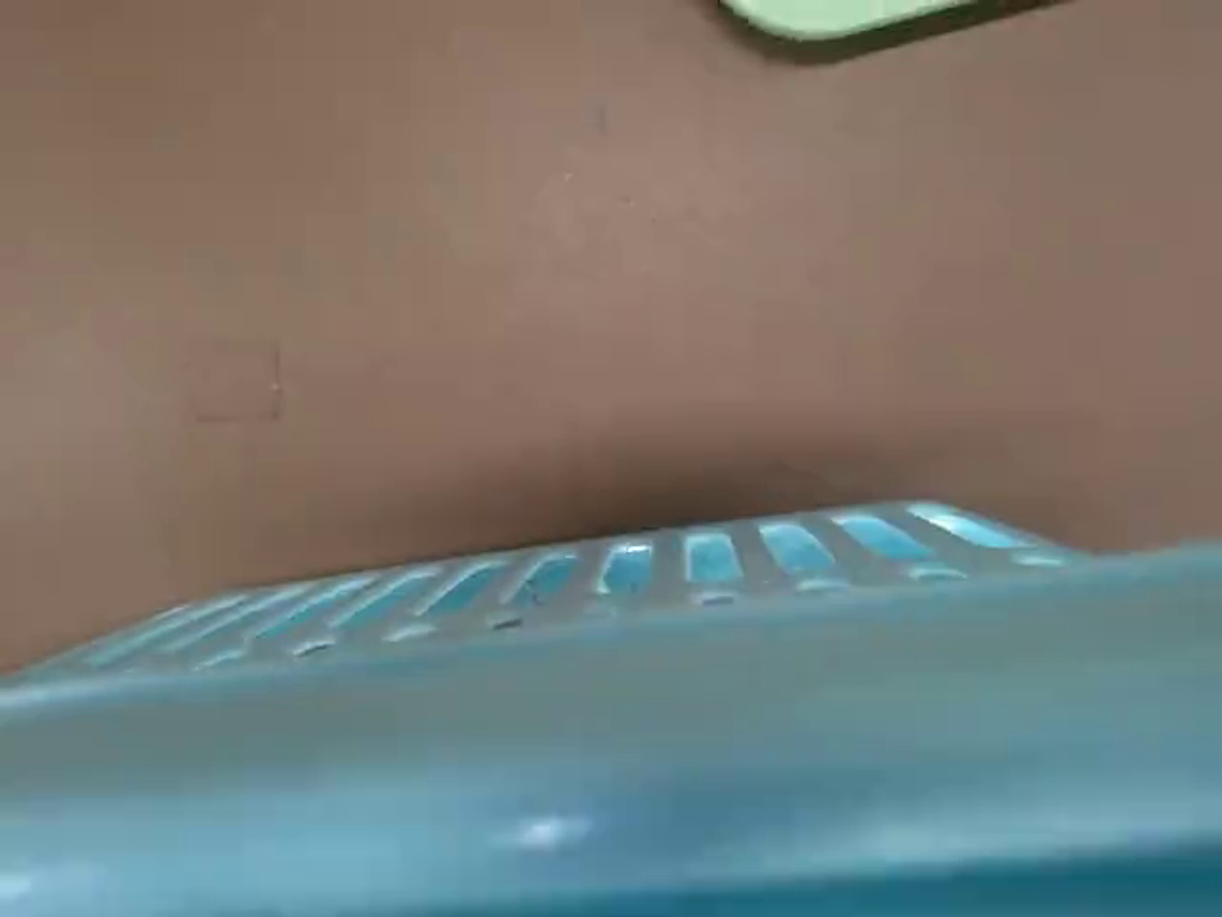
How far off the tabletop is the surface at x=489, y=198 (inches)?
Its height is 0.0 inches.
